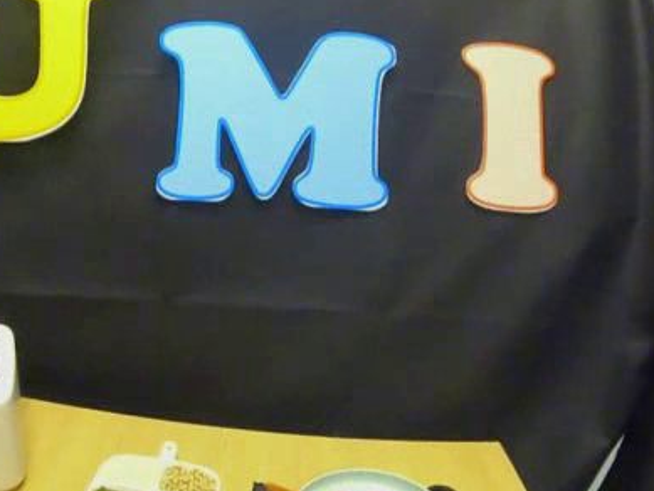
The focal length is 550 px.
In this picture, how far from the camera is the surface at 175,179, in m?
0.758 m
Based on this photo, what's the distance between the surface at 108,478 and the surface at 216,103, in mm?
597 mm
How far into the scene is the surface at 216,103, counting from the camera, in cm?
75.0 cm
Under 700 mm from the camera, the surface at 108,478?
yes
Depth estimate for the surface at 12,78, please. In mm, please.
662 mm
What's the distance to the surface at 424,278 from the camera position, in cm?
86.9 cm
